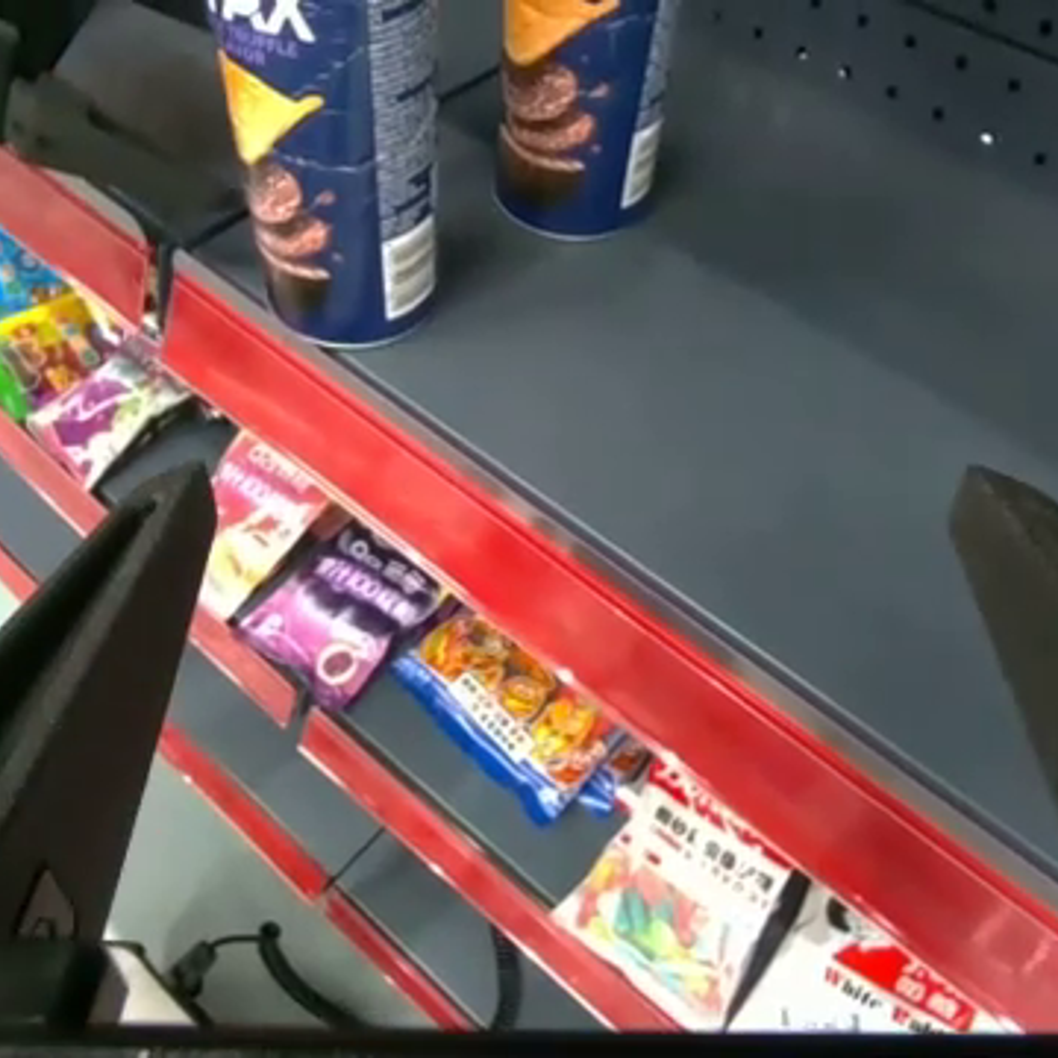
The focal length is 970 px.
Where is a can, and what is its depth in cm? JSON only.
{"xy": [615, 113], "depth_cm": 34.4}
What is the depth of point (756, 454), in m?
0.331
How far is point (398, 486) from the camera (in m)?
0.335
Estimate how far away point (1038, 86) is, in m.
0.406
